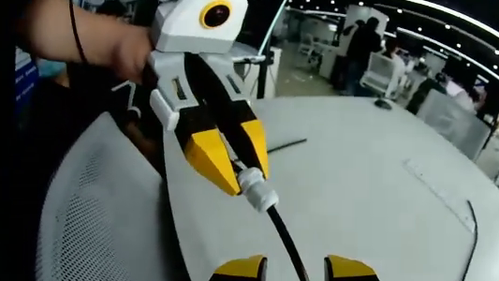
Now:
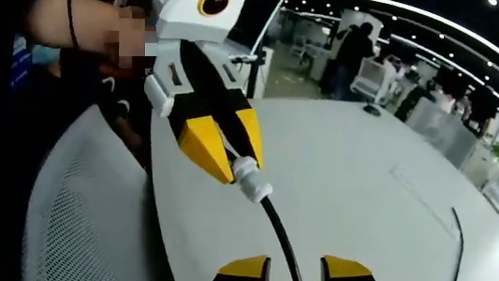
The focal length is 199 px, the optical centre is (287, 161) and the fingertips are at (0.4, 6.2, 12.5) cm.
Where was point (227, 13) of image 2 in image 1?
[229, 24]
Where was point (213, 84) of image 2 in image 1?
[218, 97]
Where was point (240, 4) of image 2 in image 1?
[241, 15]
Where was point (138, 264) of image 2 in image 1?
[153, 261]
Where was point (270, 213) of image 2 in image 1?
[276, 221]
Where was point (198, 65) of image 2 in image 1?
[202, 78]
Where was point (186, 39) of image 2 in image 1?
[190, 52]
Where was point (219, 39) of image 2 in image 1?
[223, 50]
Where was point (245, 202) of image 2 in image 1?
[253, 210]
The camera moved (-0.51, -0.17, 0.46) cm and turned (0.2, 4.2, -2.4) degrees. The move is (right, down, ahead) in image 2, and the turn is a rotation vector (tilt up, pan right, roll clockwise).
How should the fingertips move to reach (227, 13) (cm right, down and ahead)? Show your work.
Same point in image 1: (229, 24)
Lens distortion: too large to triangulate
Depth by eye ≈ 13.5 cm
Right of the camera ≈ -5.3 cm
Down from the camera ≈ -13.2 cm
Offset = (right, down, depth) − fingertips = (-5.3, -13.2, 13.5) − (0.4, 6.2, 12.5) = (-5.7, -19.4, 1.0) cm
Is that point where the fingertips would close? no
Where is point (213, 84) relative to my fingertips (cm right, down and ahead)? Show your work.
Same point in image 1: (218, 97)
Lens distortion: too large to triangulate
Depth by eye ≈ 14.6 cm
Right of the camera ≈ -6.0 cm
Down from the camera ≈ -6.3 cm
Offset = (right, down, depth) − fingertips = (-6.0, -6.3, 14.6) − (0.4, 6.2, 12.5) = (-6.4, -12.5, 2.1) cm
Is that point where the fingertips would close? no
